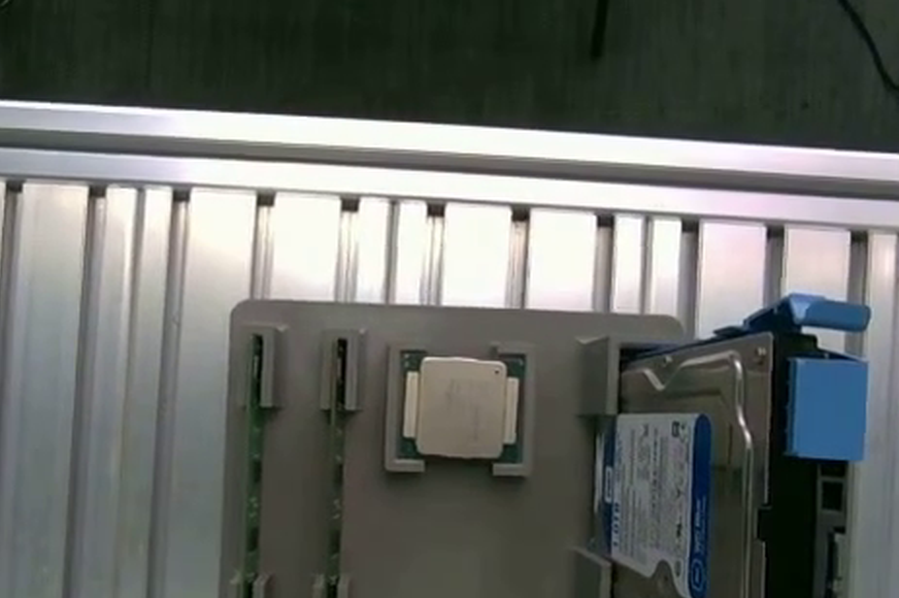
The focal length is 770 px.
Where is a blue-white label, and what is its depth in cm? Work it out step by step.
Location: (651, 455)
Edge pixels: (652, 572), (656, 413)
Size in pixels = √((656 − 652)² + (572 − 413)²) = 159 px
True size ≈ 5.7 cm
Distance from the camera = focal length × true size ÷ size in pixels = 770 × 5.7 ÷ 159 = 27.6 cm
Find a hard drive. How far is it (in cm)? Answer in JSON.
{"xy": [721, 484], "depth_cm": 22.2}
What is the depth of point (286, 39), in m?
1.211
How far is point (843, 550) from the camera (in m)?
0.201
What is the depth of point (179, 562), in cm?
35.4
